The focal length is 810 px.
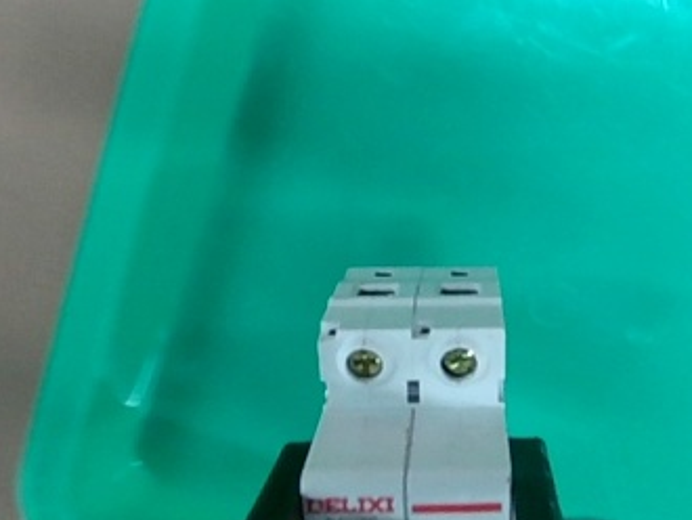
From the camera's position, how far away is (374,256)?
25.5 centimetres

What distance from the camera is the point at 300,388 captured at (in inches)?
10.72

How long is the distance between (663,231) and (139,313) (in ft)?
0.53

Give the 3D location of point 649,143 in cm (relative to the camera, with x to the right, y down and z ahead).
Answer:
(9.0, -3.4, 23.0)

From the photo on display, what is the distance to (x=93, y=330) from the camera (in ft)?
0.82

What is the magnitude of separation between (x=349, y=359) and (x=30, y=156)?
15.1 centimetres

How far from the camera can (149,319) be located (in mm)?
264

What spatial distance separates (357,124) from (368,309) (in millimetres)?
90

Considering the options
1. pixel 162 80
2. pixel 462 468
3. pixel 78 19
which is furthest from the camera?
pixel 78 19

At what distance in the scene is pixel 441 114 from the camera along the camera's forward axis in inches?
9.34

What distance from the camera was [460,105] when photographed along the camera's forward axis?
23.6 cm

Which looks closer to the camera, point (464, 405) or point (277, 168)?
point (464, 405)

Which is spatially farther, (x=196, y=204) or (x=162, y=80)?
(x=196, y=204)

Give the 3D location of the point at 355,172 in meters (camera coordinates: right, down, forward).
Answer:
(0.003, -0.027, 0.247)

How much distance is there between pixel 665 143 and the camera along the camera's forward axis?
22.9 cm

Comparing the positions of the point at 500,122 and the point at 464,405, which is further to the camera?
the point at 500,122

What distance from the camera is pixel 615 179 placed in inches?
9.23

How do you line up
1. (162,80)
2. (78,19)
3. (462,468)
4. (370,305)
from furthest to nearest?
(78,19), (162,80), (370,305), (462,468)

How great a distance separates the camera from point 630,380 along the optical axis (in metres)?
0.25

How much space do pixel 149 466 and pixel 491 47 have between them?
0.18 m

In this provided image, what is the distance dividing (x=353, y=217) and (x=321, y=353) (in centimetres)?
9.6

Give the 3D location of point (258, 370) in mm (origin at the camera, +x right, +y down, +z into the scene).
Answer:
(-27, 35, 272)
